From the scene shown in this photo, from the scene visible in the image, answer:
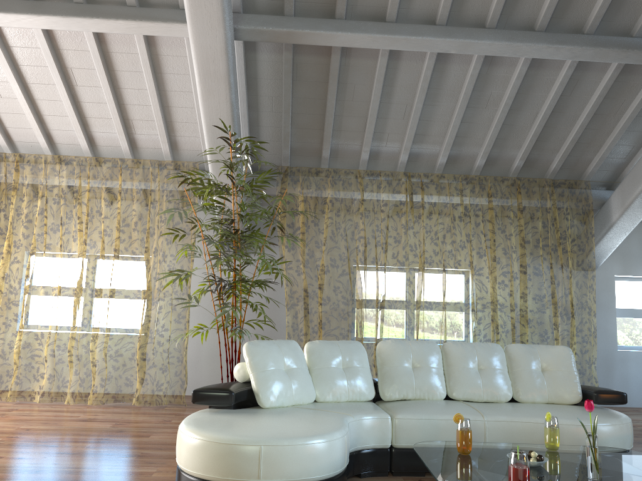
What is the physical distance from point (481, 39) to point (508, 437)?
3.11 m

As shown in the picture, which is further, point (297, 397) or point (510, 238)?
point (510, 238)

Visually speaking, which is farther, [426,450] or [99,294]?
[99,294]

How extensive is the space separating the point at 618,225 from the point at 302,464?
5070 mm

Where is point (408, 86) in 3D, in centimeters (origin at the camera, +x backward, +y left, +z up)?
(-531, -83, 147)

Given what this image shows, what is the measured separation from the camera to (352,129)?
5774mm

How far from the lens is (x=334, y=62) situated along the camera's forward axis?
16.4ft

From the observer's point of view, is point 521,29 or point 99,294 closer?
point 521,29

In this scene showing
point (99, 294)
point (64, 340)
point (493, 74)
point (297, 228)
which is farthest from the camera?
point (99, 294)

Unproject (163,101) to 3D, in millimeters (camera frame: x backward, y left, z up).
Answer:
(-5481, 1554, 1369)

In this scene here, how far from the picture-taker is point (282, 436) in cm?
263

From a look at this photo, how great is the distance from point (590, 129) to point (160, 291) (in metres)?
9.53

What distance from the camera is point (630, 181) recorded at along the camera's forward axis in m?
5.84

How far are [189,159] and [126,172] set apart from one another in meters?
8.00

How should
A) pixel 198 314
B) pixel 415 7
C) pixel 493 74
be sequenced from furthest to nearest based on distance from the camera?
1. pixel 198 314
2. pixel 493 74
3. pixel 415 7

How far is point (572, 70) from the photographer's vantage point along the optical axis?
16.6 ft

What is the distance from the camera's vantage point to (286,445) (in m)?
2.59

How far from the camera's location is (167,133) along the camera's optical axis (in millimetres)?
5788

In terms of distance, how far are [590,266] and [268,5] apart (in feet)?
30.2

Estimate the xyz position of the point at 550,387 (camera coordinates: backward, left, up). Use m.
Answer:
(-3.93, -1.62, -1.04)

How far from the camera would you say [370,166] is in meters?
6.24

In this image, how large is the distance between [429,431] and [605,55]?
3487mm

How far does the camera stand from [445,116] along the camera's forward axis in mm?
5616
